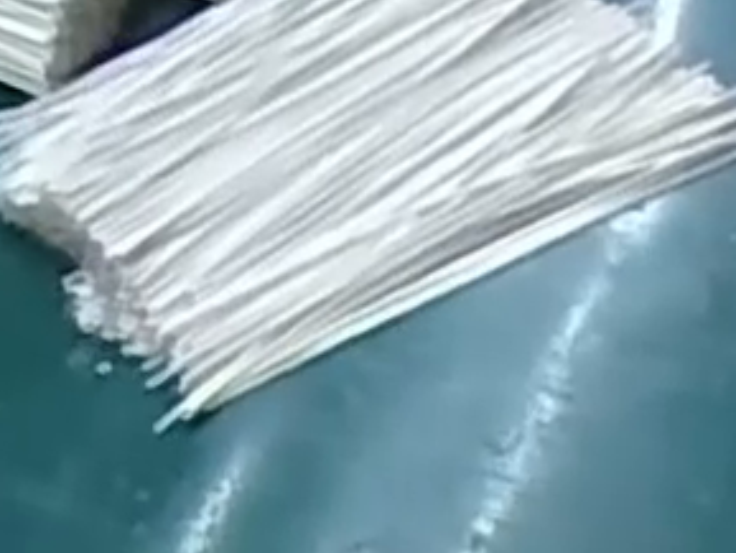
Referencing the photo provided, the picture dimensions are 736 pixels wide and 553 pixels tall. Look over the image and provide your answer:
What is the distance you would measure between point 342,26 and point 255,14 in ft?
0.070

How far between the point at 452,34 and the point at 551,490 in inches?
4.84

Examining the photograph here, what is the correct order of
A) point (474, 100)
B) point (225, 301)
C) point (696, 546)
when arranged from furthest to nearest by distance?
1. point (474, 100)
2. point (225, 301)
3. point (696, 546)

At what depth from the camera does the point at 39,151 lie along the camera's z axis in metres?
0.395

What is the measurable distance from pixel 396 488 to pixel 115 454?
0.056 metres

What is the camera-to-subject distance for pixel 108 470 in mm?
348

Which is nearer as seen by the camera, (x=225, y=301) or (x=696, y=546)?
(x=696, y=546)

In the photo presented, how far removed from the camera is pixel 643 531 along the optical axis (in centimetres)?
33.6

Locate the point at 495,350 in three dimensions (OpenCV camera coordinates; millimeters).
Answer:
(26, 15, 367)

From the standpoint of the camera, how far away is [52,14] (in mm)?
414

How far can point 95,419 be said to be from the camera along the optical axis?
0.357 m

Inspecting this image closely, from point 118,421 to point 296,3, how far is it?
120 millimetres

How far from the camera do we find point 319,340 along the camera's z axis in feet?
1.208

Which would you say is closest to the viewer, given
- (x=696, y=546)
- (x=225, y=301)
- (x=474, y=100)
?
(x=696, y=546)

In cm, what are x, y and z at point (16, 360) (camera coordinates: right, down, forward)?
(-7.4, 1.8, 36.8)

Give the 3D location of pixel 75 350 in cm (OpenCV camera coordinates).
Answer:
(-6.2, 1.6, 37.0)

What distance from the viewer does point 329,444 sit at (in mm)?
353

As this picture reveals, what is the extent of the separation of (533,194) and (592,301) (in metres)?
0.032

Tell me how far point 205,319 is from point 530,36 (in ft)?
0.364

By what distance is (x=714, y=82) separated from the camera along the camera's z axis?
41.8 cm

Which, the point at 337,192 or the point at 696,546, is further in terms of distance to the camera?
the point at 337,192

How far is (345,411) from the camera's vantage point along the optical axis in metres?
0.358
